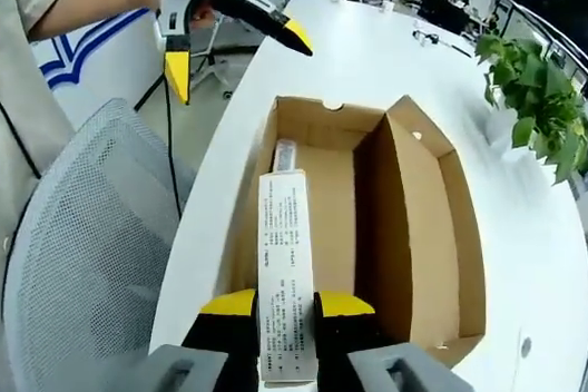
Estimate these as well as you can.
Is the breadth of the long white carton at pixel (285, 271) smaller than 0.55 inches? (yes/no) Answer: no
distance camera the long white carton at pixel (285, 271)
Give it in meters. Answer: about 0.110 meters
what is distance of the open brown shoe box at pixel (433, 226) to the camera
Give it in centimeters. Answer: about 24.0 centimeters
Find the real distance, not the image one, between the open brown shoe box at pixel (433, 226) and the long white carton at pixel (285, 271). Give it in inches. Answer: about 8.6 inches
